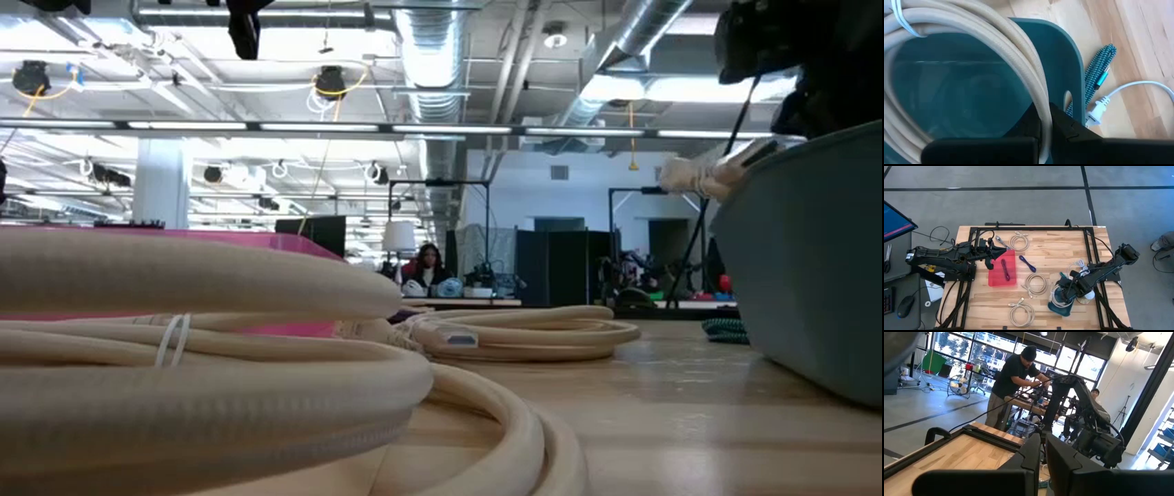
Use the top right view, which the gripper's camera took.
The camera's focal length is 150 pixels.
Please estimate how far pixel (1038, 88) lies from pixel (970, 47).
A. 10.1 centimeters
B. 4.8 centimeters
A.
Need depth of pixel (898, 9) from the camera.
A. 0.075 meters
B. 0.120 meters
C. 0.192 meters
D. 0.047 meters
A.
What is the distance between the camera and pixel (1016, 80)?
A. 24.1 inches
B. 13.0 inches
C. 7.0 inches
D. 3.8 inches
C.
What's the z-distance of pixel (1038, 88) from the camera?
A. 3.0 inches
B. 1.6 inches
A.
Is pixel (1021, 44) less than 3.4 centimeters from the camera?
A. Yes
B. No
B.
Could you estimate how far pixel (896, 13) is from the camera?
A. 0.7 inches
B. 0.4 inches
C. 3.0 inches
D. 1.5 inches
C.
